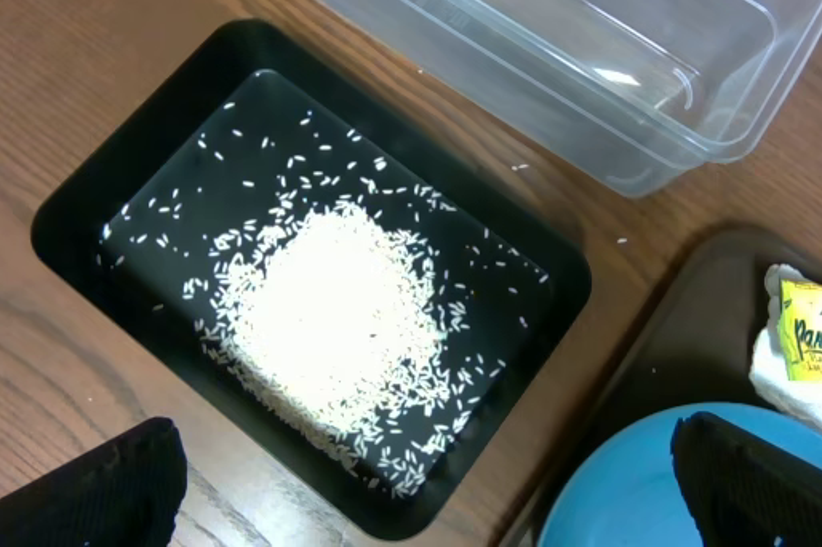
If the black tray at [88, 211] were slid to the rice at [335, 314], which way would it move in the image, down or up? Answer: down
Can you tell if your hand is to the left of the dark-blue bowl at [622, 491]? Answer: yes
Lateral avoidance of the rice at [335, 314]: which direction should the gripper move? Answer: right
Compared to the dark-blue bowl at [622, 491], which way vertically is the rice at [335, 314] in the image, down or up? Answer: up
